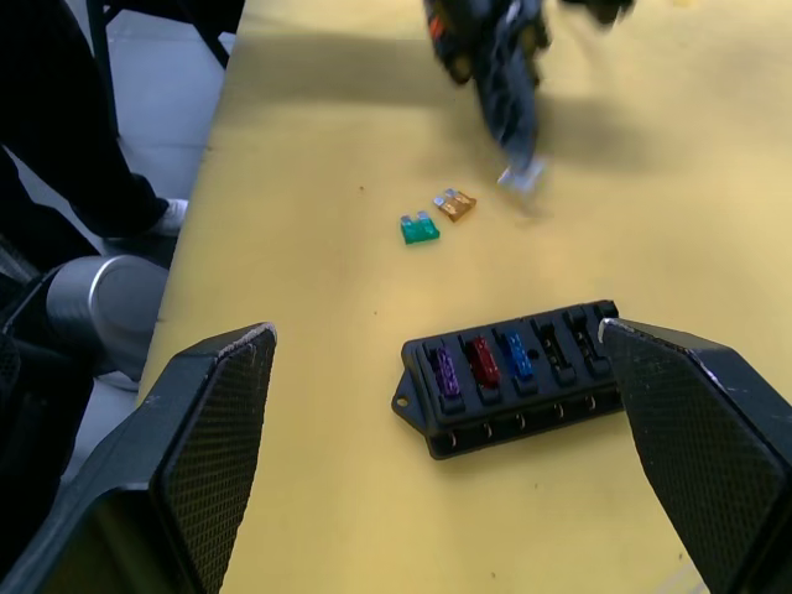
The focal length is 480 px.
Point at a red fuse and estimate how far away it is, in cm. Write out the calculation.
Position in the image: (479, 355)
Endpoints: (473, 340), (492, 387)
Size in pixels = √((492 - 473)² + (387 - 340)²) = 51 px
Actual size ≈ 2.0 cm
Distance from the camera = focal length × actual size / size in pixels = 480 × 2.0 / 51 = 18.8 cm
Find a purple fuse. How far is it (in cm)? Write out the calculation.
Position in the image: (443, 365)
Endpoints: (438, 349), (452, 398)
Size in pixels = √((452 - 438)² + (398 - 349)²) = 51 px
Actual size ≈ 2.0 cm
Distance from the camera = focal length × actual size / size in pixels = 480 × 2.0 / 51 = 18.8 cm
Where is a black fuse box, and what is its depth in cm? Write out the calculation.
Position in the image: (532, 374)
Endpoints: (497, 323), (521, 437)
Size in pixels = √((521 - 497)² + (437 - 323)²) = 116 px
Actual size ≈ 4.6 cm
Distance from the camera = focal length × actual size / size in pixels = 480 × 4.6 / 116 = 19.0 cm
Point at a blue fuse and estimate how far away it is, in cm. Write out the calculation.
Position in the image: (515, 352)
Endpoints: (507, 332), (527, 379)
Size in pixels = √((527 - 507)² + (379 - 332)²) = 51 px
Actual size ≈ 2.0 cm
Distance from the camera = focal length × actual size / size in pixels = 480 × 2.0 / 51 = 18.8 cm
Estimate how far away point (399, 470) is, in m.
0.19
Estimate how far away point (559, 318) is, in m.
0.20
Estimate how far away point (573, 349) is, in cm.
19.4
